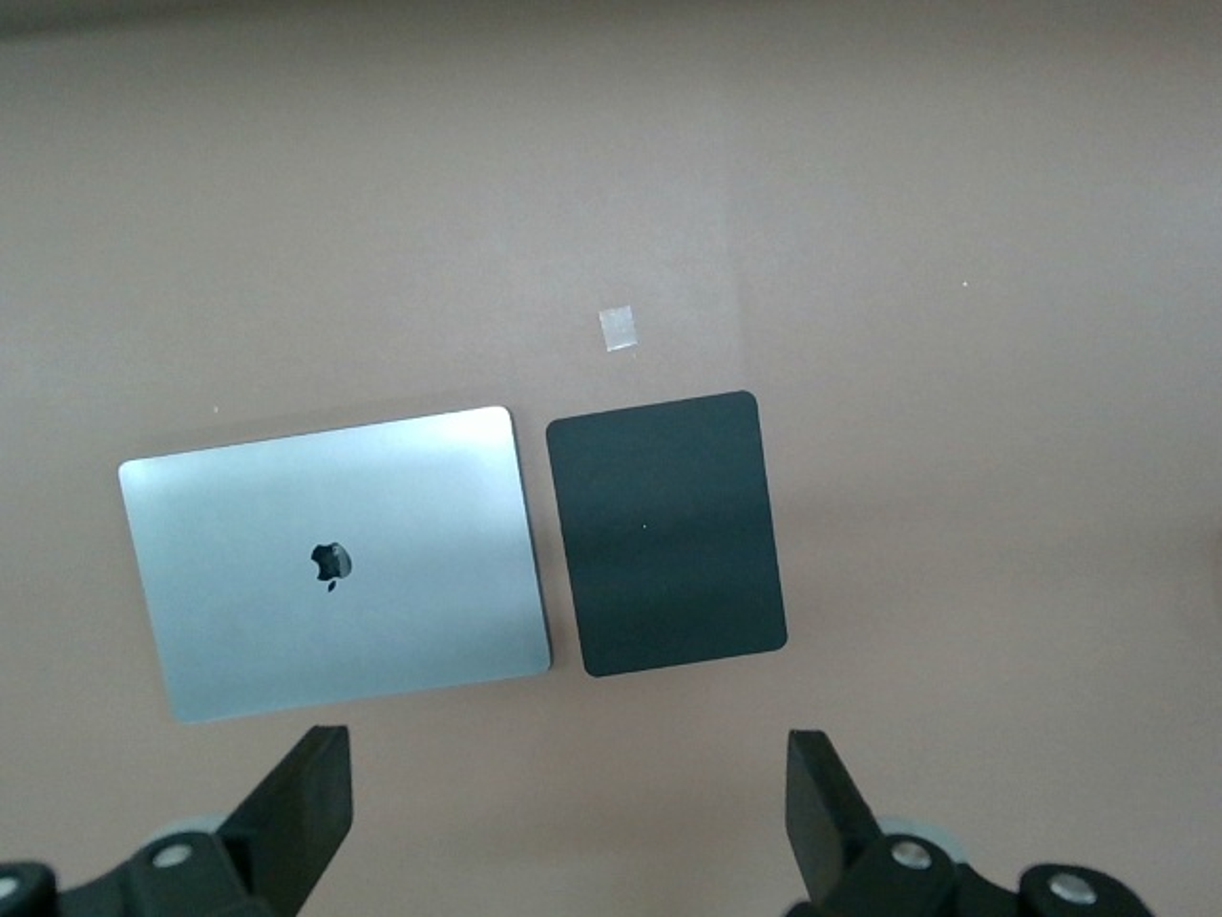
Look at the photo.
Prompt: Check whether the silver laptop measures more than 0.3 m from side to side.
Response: No

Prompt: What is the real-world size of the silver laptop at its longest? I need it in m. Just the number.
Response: 0.30

